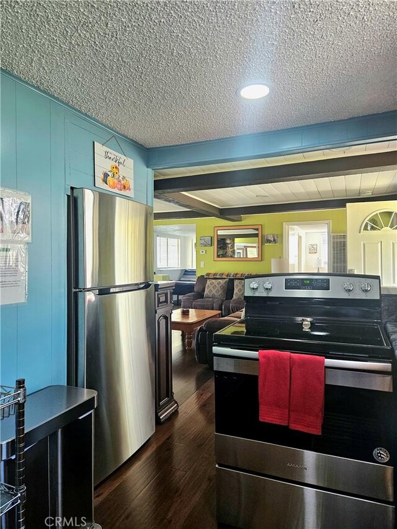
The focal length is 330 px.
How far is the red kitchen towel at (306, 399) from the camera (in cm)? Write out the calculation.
Opposite edges: (307, 355), (305, 433)
Actual size ≈ 32.8 cm
Size in the image = √((307 - 305)² + (433 - 355)²) = 78 px
Depth = focal length × actual size / size in the image = 330 × 32.8 / 78 = 138.8 cm
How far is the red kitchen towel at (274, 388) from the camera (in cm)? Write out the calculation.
Opposite edges: (273, 350), (273, 424)
Actual size ≈ 32.2 cm
Size in the image = 424 - 350 = 74 px
Depth = focal length × actual size / size in the image = 330 × 32.2 / 74 = 143.6 cm
